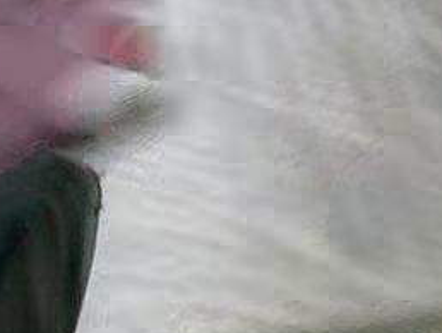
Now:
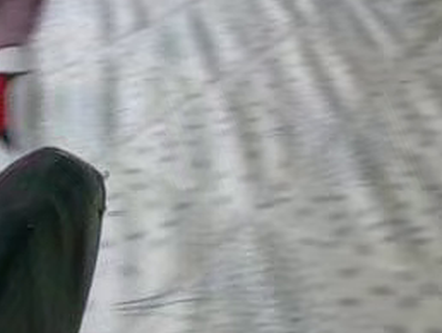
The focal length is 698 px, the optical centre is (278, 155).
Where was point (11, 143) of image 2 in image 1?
[142, 74]
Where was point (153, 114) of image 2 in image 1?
[253, 59]
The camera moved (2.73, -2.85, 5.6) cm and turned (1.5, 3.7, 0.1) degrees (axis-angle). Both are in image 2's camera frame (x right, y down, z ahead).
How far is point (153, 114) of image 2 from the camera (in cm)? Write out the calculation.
In image 1: (253, 59)
Lens distortion: small
Corrected for the turn = (253, 59) rotated by (-1.5, -3.7, -0.1) degrees = (208, 77)
Shift in x = 208 - 153 = 55 px
Pixels from centre = 208 - 278 = -70 px
Depth = (focal length * move right - pixels from centre * move ahead) / shift = (698 * 2.73 - (-70) * 5.6) / 55 = (1905.54 - (-392)) / 55 = 2297.54 / 55 = 41.8 cm
